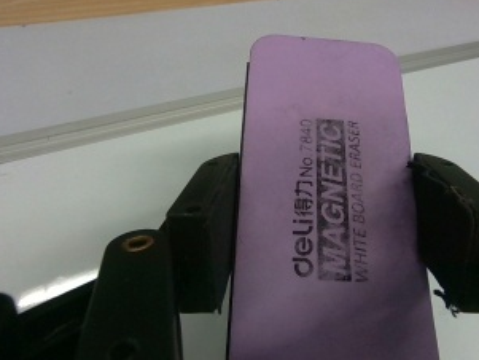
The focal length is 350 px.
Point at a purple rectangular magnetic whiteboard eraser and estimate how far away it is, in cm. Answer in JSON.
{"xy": [331, 301], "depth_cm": 7.6}
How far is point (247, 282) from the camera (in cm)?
7.6
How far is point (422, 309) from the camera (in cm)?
7.8
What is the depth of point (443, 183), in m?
0.078
